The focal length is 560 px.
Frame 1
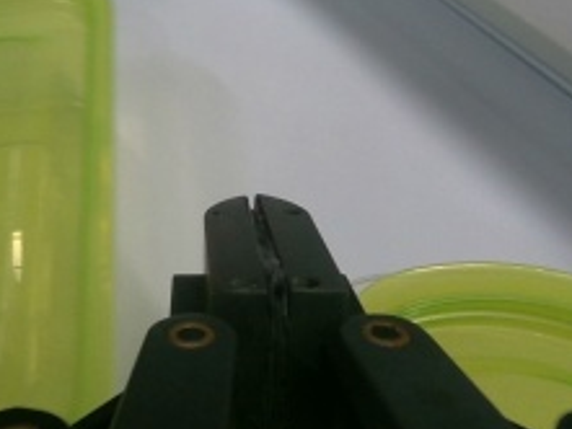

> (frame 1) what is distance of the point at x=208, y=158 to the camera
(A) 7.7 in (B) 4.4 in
(A)
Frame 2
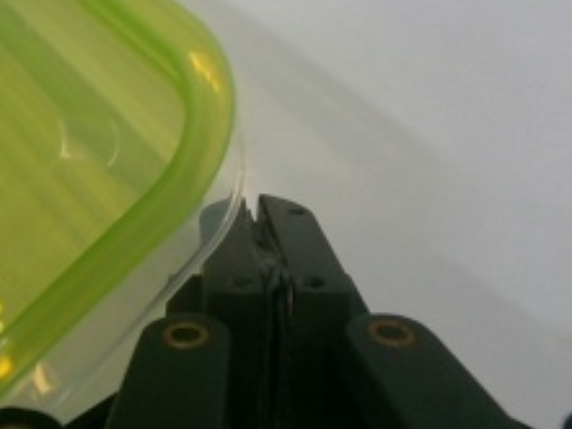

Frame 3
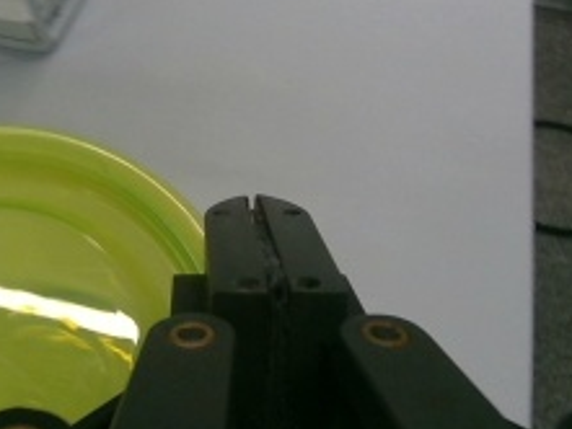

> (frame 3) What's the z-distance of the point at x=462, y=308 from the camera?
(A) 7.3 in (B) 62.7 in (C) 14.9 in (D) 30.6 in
(A)
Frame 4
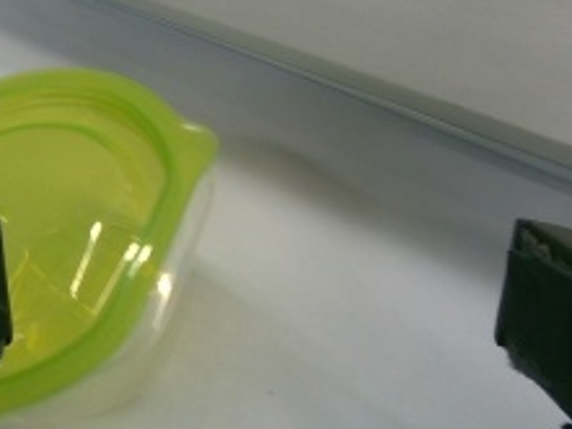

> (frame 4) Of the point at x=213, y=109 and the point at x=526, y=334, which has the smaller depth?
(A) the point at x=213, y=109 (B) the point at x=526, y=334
(B)
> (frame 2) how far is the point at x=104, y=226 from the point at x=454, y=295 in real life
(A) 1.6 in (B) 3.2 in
(B)
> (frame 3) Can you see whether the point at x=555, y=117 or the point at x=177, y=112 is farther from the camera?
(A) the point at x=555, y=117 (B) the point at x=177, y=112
(A)
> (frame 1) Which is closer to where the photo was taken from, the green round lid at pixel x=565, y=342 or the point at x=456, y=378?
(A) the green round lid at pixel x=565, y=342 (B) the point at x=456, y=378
(B)
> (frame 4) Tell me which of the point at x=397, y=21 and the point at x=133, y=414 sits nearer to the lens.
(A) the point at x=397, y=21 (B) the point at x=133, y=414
(B)
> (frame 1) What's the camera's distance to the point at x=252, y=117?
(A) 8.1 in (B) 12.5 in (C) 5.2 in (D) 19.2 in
(A)
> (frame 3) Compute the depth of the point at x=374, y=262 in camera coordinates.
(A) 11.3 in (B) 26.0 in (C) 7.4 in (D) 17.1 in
(C)
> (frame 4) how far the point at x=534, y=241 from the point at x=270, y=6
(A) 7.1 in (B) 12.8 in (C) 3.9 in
(A)
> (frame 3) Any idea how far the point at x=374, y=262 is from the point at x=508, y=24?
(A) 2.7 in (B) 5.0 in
(B)
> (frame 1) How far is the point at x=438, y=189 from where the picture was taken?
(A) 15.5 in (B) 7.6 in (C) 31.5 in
(B)
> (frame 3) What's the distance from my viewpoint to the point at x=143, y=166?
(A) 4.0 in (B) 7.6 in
(B)
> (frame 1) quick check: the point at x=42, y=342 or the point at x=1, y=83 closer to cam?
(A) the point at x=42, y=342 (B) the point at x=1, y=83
(A)
